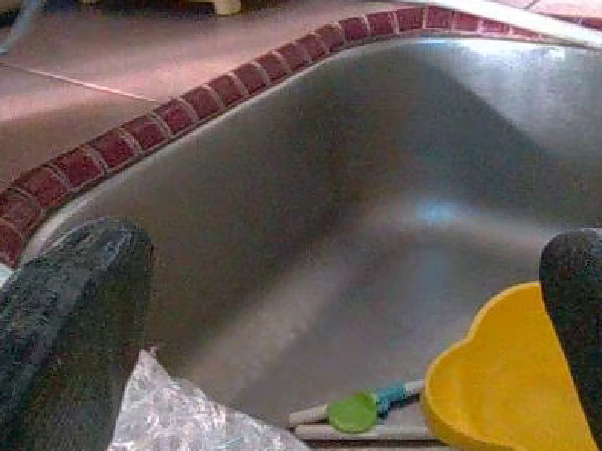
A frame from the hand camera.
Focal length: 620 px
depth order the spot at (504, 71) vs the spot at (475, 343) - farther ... The spot at (504, 71)
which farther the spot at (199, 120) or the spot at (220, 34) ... The spot at (220, 34)
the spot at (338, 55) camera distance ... 392 mm
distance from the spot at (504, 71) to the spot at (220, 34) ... 186 mm
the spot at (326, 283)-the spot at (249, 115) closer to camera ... The spot at (249, 115)
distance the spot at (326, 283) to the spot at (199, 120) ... 150 mm
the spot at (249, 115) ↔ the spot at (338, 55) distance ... 89 mm
